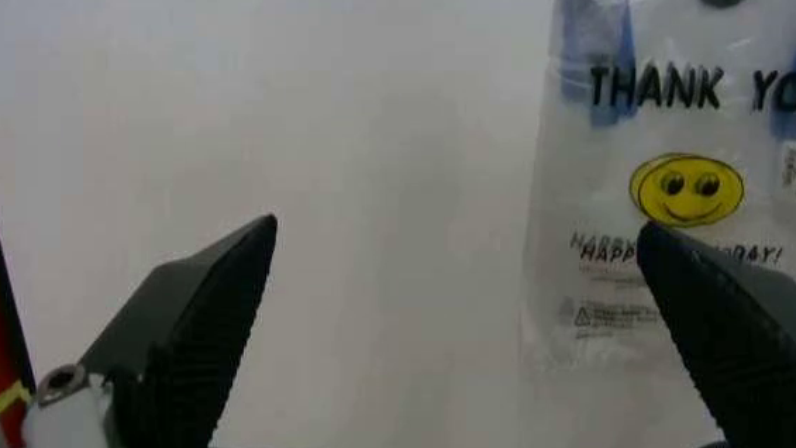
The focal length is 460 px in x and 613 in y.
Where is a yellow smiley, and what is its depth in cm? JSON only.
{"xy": [682, 189], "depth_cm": 48.3}
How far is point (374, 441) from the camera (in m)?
0.592
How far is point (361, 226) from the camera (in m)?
0.513
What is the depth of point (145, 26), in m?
0.464
